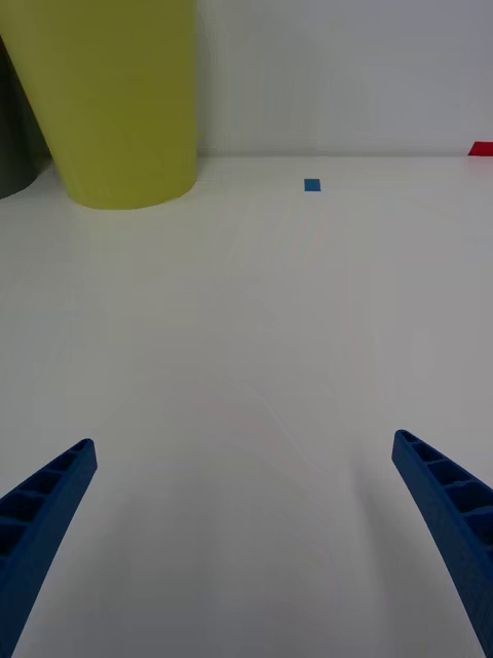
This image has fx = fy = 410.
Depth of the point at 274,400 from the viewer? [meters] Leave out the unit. 0.236
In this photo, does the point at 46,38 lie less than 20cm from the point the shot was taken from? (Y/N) N
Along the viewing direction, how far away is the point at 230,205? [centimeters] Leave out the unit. 44.6
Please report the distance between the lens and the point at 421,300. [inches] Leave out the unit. 12.1
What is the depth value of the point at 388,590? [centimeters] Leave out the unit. 15.9
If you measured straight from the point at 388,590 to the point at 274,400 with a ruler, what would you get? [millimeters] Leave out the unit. 107
